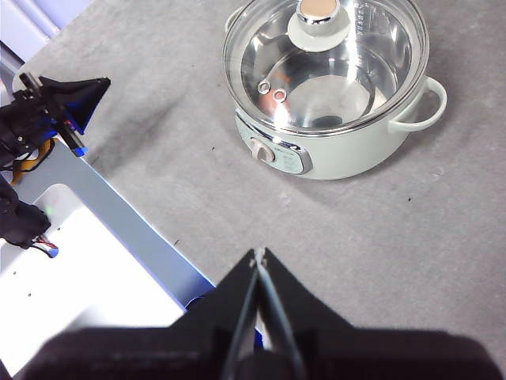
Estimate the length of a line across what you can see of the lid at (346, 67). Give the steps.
Real span ≈ 23.6 cm
Endpoints: (224, 67), (424, 67)
Span in the image = 424 − 224 = 200 px
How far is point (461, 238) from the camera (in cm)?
44.1
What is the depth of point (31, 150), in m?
0.457
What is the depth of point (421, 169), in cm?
48.5
